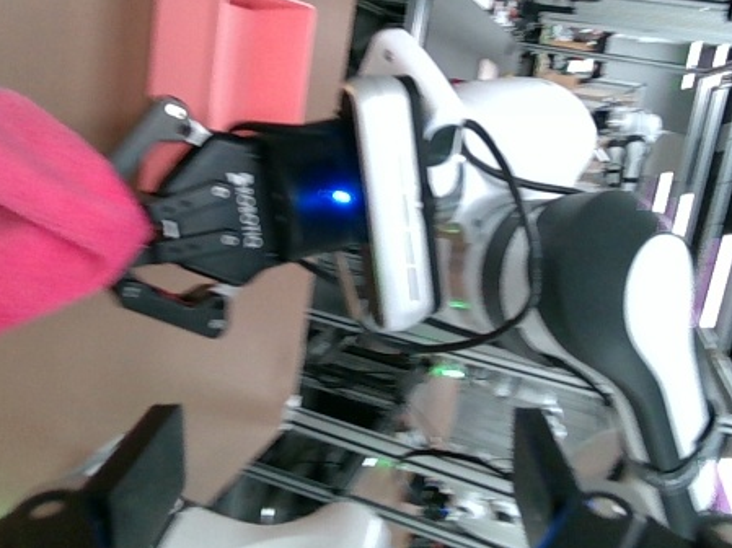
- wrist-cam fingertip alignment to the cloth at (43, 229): Left: 13.3 centimetres / up: 3.6 centimetres.
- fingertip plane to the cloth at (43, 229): 9.8 centimetres.
